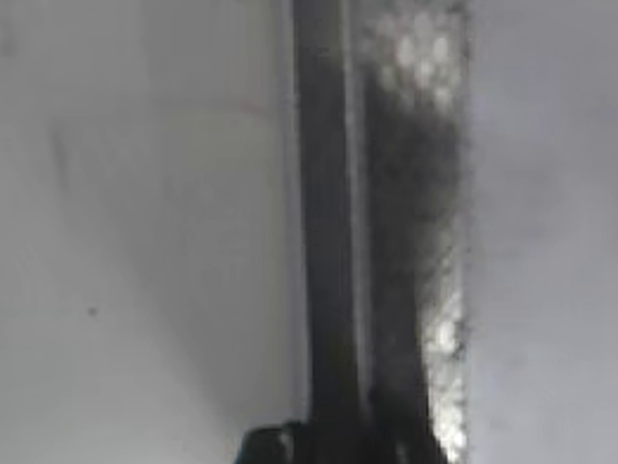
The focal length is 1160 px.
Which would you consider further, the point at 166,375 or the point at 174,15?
the point at 166,375

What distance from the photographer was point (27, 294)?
115 millimetres

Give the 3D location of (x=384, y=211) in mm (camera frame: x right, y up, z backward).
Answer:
(7, 2, -107)

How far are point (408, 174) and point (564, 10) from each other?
0.78 inches

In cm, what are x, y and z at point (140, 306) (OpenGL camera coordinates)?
(-1.6, -0.7, -11.4)

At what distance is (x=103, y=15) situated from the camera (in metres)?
0.10

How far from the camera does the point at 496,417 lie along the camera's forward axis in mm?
116

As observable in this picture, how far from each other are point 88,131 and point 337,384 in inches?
1.34

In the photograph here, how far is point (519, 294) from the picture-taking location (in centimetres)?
11.1

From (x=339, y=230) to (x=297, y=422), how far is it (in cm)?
2.3

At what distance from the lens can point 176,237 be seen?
108 mm

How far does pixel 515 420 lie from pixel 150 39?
0.05 meters

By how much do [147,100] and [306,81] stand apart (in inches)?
0.56

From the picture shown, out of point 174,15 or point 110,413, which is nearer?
point 174,15

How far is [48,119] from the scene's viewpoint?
0.11 meters

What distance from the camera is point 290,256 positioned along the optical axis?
10.8cm

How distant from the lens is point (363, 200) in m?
0.11

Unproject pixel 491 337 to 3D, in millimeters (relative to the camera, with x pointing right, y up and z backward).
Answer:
(18, -10, -112)

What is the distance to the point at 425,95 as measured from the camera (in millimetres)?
103
